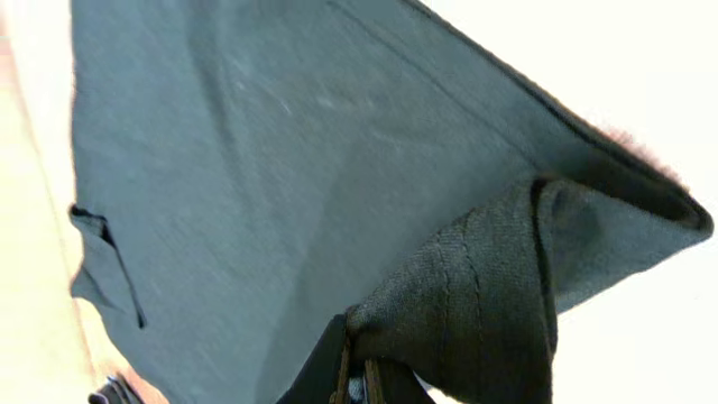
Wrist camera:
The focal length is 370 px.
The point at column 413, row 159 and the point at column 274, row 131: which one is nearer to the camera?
point at column 413, row 159
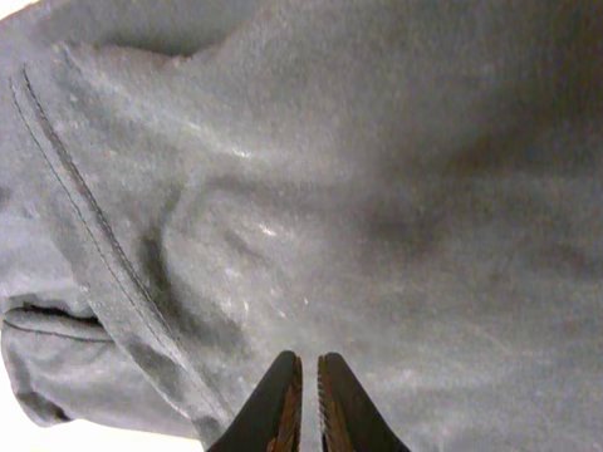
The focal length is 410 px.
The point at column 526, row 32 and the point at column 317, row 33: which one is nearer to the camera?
point at column 526, row 32
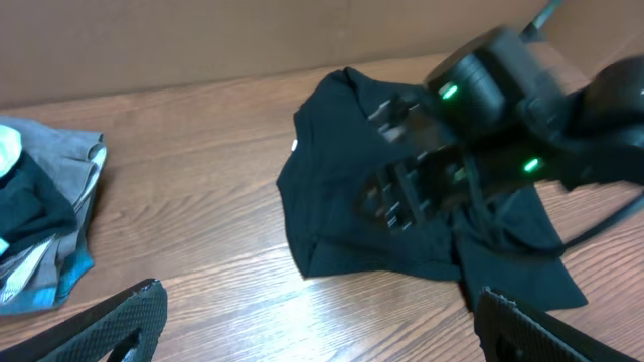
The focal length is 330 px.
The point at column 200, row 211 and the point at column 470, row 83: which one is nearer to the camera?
point at column 470, row 83
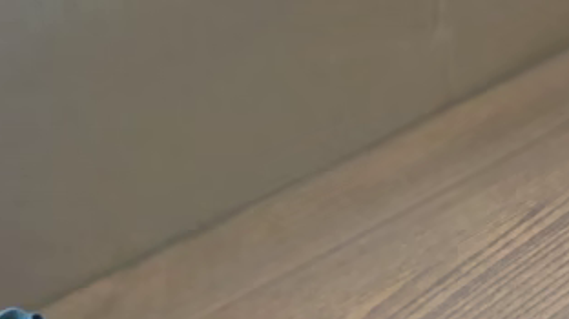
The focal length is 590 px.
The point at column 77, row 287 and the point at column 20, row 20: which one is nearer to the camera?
point at column 20, row 20
